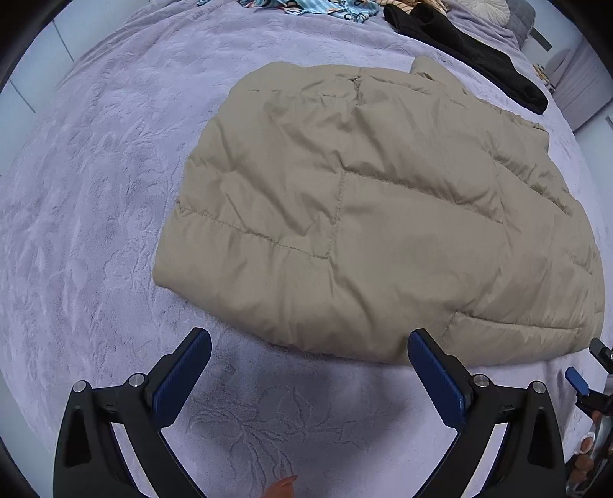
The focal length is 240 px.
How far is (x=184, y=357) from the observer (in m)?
0.081

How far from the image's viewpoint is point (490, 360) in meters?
0.125

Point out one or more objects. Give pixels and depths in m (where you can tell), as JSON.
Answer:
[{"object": "beige quilted puffer jacket", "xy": [375, 207], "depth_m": 0.124}, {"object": "black garment", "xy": [467, 46]}, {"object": "lilac plush bedspread", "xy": [95, 192]}]

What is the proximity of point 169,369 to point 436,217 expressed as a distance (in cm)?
15.0

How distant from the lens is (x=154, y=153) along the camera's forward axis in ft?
0.581

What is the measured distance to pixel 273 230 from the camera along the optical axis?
0.129 metres

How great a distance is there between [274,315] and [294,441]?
9.9cm

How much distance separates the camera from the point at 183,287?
0.125m

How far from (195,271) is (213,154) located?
77 mm

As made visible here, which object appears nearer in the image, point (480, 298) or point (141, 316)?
point (480, 298)

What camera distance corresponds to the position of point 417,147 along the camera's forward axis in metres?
0.121

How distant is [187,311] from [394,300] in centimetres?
13.1

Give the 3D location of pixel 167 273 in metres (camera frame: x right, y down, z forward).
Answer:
(-0.084, 0.007, 0.125)

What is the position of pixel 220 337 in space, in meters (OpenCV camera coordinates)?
(-0.058, 0.050, 0.146)

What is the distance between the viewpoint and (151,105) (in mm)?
192

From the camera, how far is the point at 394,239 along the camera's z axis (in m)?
0.121

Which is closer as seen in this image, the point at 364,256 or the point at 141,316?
the point at 364,256
